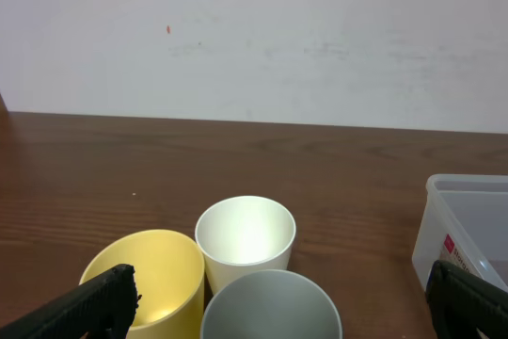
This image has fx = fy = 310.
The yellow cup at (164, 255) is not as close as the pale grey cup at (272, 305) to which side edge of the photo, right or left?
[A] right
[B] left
[A] right
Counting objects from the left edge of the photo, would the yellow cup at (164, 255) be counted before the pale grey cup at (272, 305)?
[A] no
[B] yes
[B] yes
